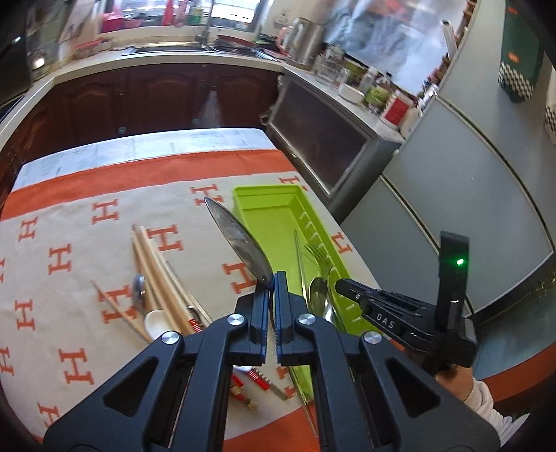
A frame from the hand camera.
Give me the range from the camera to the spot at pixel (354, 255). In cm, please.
35.3 cm
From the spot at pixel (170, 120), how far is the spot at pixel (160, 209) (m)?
0.752 m
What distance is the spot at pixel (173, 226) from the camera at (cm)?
28.1 cm
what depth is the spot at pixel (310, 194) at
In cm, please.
42.0 cm
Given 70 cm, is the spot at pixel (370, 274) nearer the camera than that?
yes
